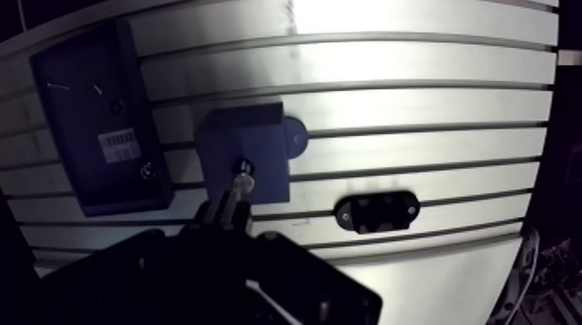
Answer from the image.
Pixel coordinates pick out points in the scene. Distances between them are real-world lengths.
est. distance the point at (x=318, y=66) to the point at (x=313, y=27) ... 4 cm
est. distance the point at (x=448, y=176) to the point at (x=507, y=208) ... 13 cm
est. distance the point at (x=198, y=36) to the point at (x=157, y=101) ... 8 cm
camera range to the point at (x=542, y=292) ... 151 cm
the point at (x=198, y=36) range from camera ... 30 cm
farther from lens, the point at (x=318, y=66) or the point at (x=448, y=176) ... The point at (x=448, y=176)
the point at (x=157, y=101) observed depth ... 33 cm
